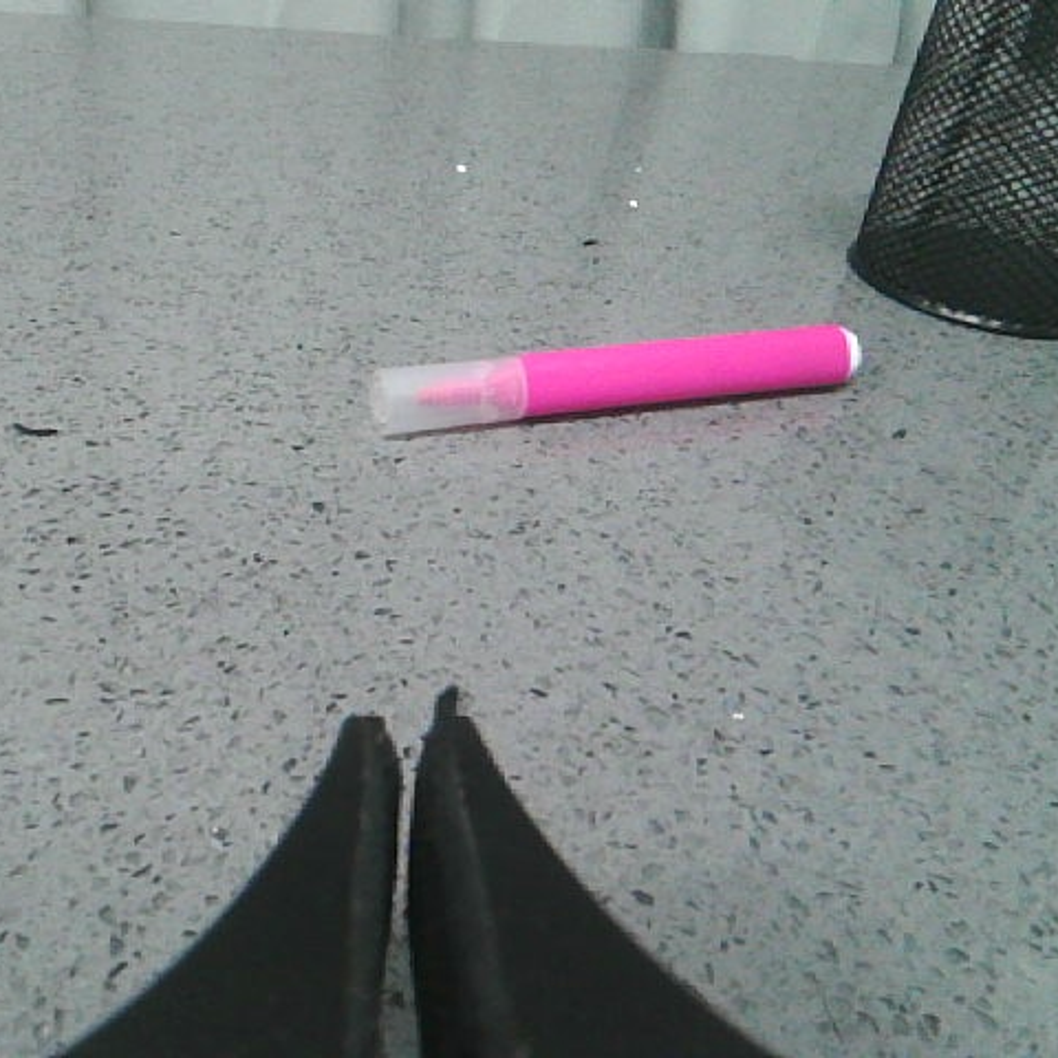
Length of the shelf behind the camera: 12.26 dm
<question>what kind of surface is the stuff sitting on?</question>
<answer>It's a smooth grey surface with dark speckles and a few light ones.</answer>
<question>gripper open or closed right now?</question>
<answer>Nearly fully closed, just a thin gap.</answer>
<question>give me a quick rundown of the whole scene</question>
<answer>A bright pink marker with a translucent cap lies on its side on a speckled grey surface. A black mesh container is partly visible at the upper right, and pale vertical folds or panels run along the back. Two black gripper fingers reach in from the bottom, with nothing held between them.</answer>
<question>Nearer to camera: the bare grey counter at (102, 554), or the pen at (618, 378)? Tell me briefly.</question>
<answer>I'd say the bare grey counter.</answer>
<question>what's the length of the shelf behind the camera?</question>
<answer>The shelf behind the camera is 12.26 dm long.</answer>
